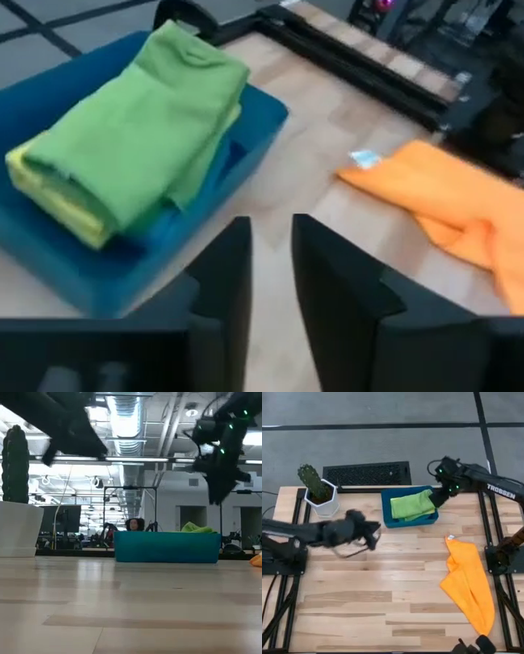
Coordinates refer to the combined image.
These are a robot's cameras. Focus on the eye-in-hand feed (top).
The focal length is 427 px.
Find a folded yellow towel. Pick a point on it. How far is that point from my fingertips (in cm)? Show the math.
Where the fingertips would meet: pixel (269, 234), depth ≈ 11.0 cm
Folded yellow towel: pixel (54, 198), depth ≈ 30.6 cm
Forward = object depth − fingertip depth = 30.6 − 11.0 = 19.6 cm
Right of the fingertips ≈ -13.7 cm
Down from the fingertips ≈ 0.9 cm
Distance = √(forward² + right² + down²) = √(19.6² + (-13.7)² + 0.9²) = 23.9 cm
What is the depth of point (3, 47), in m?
1.807
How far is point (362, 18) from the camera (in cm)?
250.3
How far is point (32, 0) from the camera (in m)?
2.132
